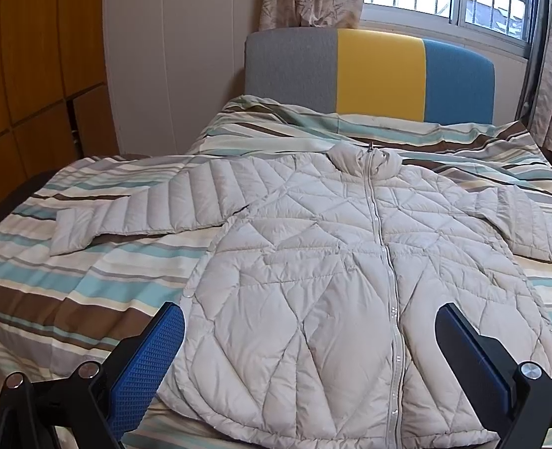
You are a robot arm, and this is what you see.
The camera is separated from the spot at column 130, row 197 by 57.4 centimetres.
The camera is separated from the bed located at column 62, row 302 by 37.3 centimetres.
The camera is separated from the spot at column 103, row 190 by 65.0 centimetres.
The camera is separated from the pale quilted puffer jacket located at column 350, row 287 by 33.0 centimetres.
